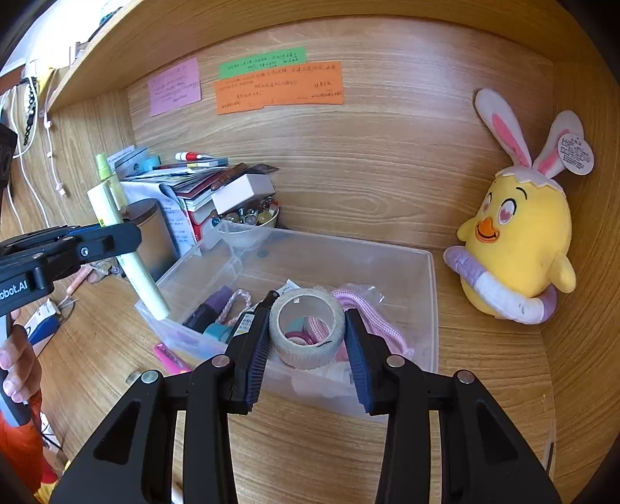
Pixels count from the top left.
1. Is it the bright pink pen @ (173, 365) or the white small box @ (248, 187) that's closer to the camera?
the bright pink pen
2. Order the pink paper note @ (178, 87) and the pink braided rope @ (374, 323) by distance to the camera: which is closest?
the pink braided rope
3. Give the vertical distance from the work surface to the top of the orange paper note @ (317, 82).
approximately 266 mm
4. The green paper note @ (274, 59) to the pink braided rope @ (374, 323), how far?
approximately 366 mm
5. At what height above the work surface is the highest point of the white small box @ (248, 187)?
approximately 116 mm
